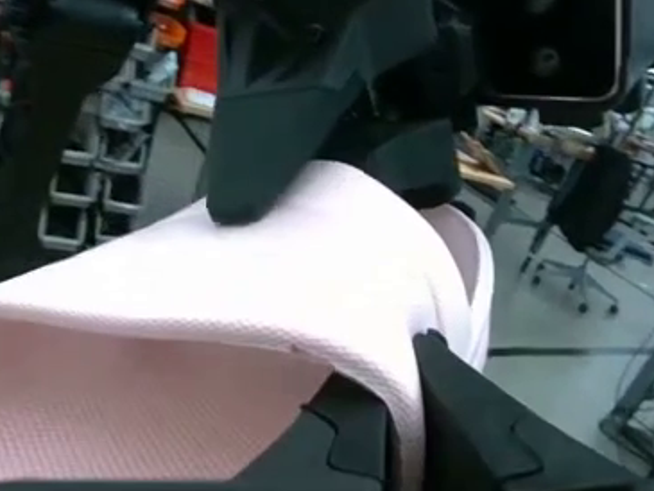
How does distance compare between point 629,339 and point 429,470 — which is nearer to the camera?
point 429,470

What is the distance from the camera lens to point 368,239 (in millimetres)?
122

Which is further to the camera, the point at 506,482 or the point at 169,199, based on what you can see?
the point at 169,199

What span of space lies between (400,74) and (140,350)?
0.112m

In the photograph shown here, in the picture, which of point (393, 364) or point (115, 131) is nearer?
point (393, 364)

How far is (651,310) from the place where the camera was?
4.501 metres

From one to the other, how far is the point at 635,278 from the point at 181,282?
209.52 inches

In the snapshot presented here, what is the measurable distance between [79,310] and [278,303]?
0.109 feet

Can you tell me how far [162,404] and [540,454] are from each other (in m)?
0.088

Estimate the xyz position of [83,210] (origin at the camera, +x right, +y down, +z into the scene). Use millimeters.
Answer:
(-919, -131, 2196)

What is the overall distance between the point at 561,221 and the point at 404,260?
4.202 m

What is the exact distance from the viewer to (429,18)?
154 millimetres

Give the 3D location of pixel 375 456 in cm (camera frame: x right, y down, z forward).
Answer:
(0.5, 2.3, 6.1)

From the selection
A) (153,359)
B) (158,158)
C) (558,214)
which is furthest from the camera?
(558,214)

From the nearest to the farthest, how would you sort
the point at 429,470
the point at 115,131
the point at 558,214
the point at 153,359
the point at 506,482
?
the point at 506,482, the point at 429,470, the point at 153,359, the point at 115,131, the point at 558,214

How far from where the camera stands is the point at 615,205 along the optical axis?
372.5 centimetres

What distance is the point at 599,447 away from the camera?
2.521 m

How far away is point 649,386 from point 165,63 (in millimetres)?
2473

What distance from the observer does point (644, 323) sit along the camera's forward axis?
4.216 metres

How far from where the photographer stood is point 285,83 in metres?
0.137

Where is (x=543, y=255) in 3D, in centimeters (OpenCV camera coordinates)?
(169.5, 7.9, 447.5)

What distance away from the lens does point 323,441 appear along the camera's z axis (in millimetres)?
65

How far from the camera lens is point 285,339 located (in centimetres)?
8.4
